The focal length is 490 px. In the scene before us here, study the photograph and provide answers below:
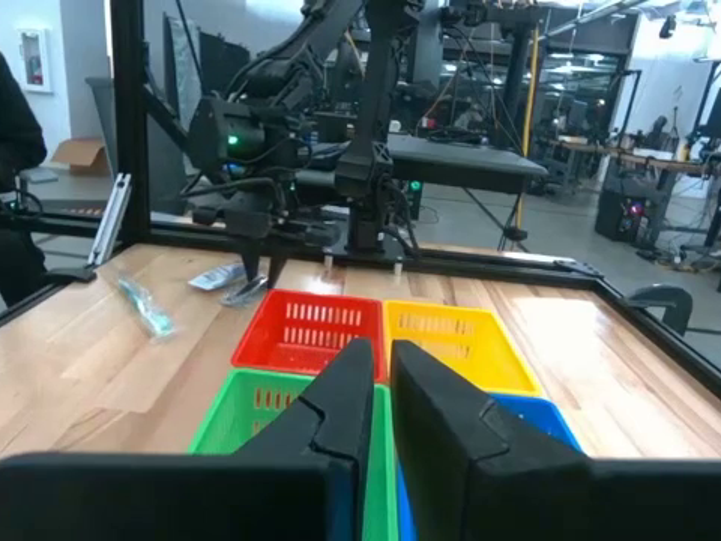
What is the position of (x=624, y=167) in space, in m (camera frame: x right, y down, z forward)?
(2.329, -0.910, 4.374)

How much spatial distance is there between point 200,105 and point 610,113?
4820 mm

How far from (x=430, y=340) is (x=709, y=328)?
129.22 inches

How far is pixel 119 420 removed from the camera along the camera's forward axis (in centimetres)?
36.5

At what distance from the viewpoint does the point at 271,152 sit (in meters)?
0.551

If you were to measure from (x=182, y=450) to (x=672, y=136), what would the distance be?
488.9cm

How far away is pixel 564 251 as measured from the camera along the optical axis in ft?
13.940

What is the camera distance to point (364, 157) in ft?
2.268

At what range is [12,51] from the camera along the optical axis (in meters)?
3.773

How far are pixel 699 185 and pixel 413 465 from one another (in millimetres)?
5038

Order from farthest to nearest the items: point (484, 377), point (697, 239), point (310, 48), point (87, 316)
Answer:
point (697, 239) > point (310, 48) > point (87, 316) > point (484, 377)

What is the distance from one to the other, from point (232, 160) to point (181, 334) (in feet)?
0.622

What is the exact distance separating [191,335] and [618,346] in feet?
1.601

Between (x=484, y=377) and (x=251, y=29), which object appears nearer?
(x=484, y=377)

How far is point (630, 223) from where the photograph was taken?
432.7 cm

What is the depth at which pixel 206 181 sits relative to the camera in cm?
55.9

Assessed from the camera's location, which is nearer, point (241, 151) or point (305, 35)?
point (241, 151)

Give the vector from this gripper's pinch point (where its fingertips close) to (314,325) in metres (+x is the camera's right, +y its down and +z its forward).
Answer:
(-0.053, 0.036, 0.378)

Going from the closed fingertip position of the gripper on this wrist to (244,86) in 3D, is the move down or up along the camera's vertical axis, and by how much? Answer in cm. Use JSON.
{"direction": "up", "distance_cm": 22.9}

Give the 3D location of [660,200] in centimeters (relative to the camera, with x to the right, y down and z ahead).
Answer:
(250.4, -58.4, 413.8)

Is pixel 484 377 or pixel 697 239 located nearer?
pixel 484 377

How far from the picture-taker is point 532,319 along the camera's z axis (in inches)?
25.10

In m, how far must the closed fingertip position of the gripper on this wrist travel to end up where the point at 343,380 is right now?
0.030

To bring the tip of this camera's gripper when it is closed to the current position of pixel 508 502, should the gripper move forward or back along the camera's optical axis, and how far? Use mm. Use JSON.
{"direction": "back", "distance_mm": 57}

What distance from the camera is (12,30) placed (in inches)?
146.72

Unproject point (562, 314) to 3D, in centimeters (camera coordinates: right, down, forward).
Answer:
(27.2, 6.0, 66.6)

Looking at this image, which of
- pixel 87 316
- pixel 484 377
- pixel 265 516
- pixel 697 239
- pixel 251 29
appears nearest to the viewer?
pixel 265 516
